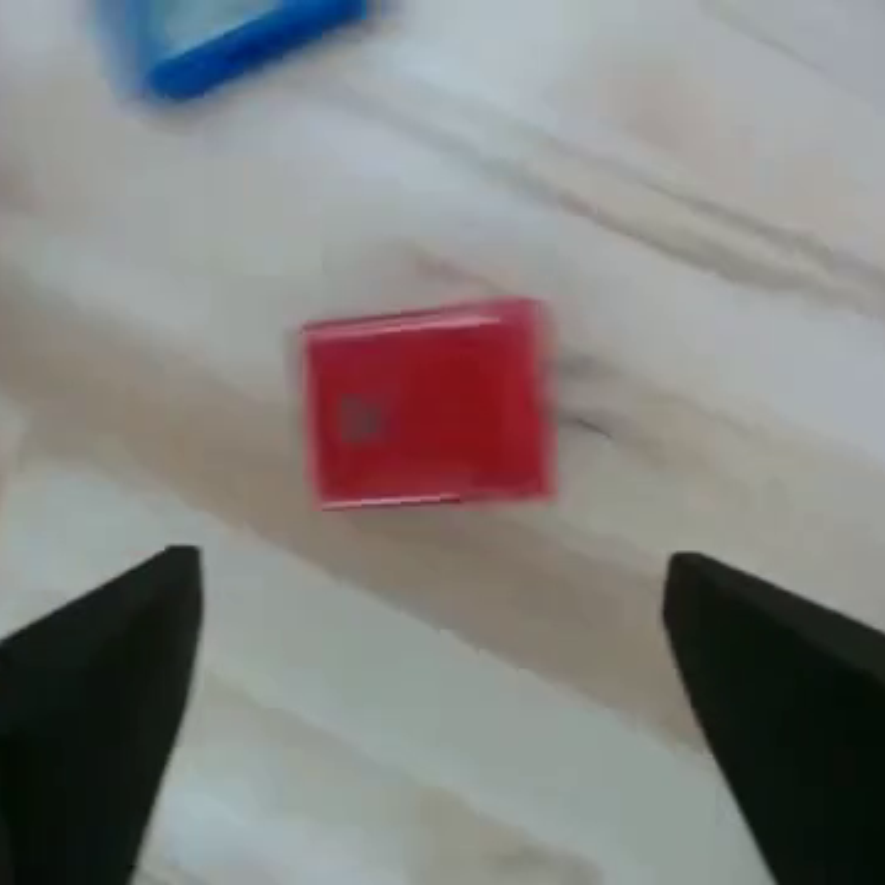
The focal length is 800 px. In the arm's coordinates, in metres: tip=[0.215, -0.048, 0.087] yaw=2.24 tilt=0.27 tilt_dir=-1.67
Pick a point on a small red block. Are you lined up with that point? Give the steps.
Small red block: pixel (428, 433)
Going straight down, the gripper lands at: (473, 477)
Offset right in the image ≈ -0.009 m
Offset up in the image ≈ 0.010 m
Image right, in the arm's axes = (cos(yaw), sin(yaw)) = (cos(2.24), sin(2.24)) = (-0.620, 0.784)
Image up, in the arm's axes = (-sin(yaw), cos(yaw)) = (-0.784, -0.620)
Move = offset right × image right + offset up × image up = -0.009 × (-0.620, 0.784) + 0.010 × (-0.784, -0.620) = (-0.002, -0.013) m
Target = tip + move = (0.215, -0.048) + (-0.002, -0.013) = (0.213, -0.061) m
Distance to move = √((-0.002)² + (-0.013)²) = 0.013 m
Lined up (within 0.02 m)? 0.013 < 0.02, so yes
